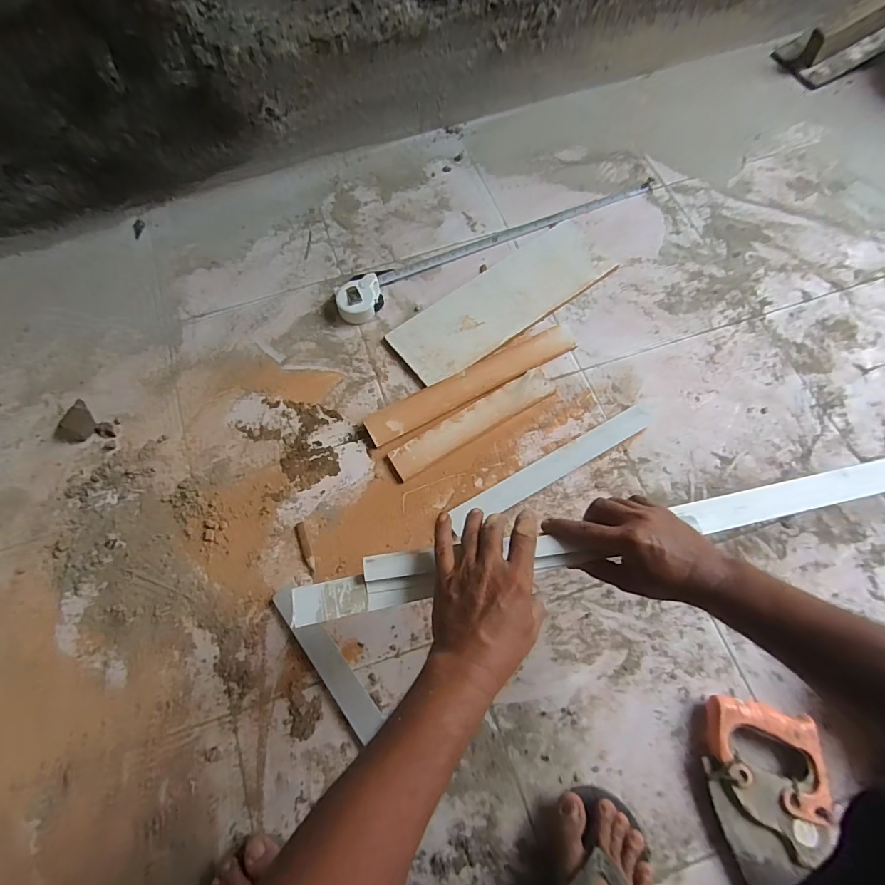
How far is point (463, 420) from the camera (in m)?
0.650
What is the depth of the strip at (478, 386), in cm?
67.0
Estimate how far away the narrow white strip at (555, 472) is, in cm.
62.5
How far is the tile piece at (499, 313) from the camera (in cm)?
71.7
